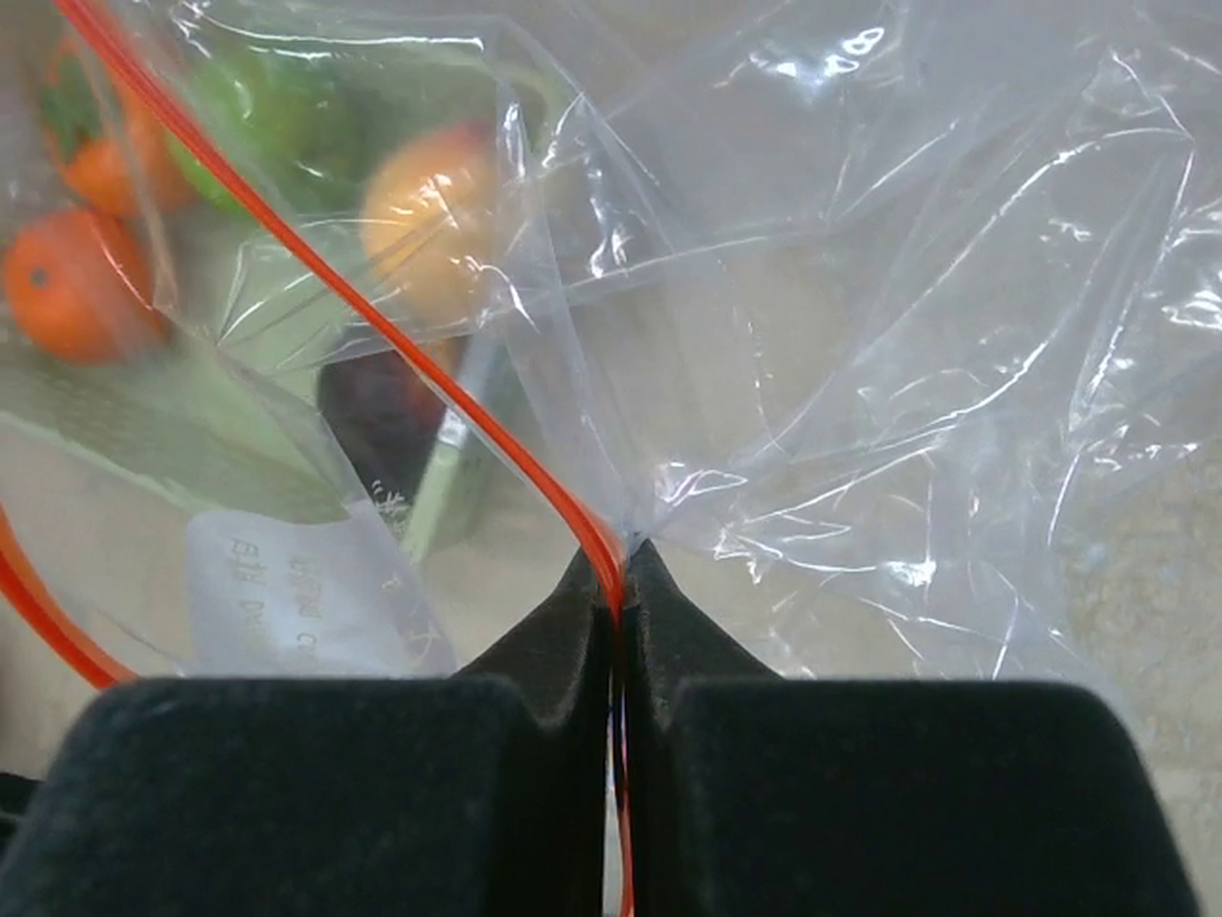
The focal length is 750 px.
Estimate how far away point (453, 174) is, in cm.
34.1
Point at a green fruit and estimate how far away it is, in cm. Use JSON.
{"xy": [277, 119], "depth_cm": 34.6}
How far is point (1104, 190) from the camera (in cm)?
31.5
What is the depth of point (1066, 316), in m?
0.319
